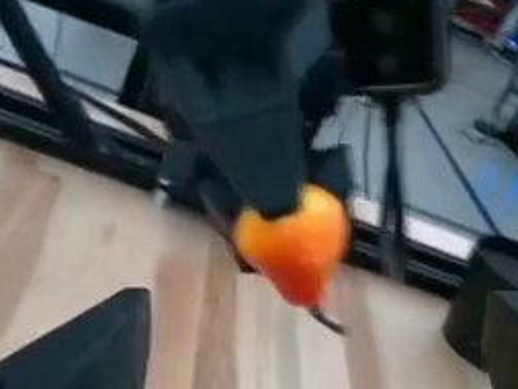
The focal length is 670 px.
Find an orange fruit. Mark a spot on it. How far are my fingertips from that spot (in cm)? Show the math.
Where the fingertips would meet: at (320, 317), depth ≈ 10.9 cm
Orange fruit: at (293, 244), depth ≈ 17.9 cm
Forward = object depth - fingertip depth = 17.9 - 10.9 = 7.0 cm
Right of the fingertips ≈ 0.0 cm
Down from the fingertips ≈ -0.8 cm
Straight-line distance = sqrt(forward^2 + right^2 + down^2) = sqrt(7.0^2 + 0.0^2 + (-0.8)^2) = 7.0 cm
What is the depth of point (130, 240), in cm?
58.7
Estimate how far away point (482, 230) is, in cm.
344.7
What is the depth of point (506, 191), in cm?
416.3
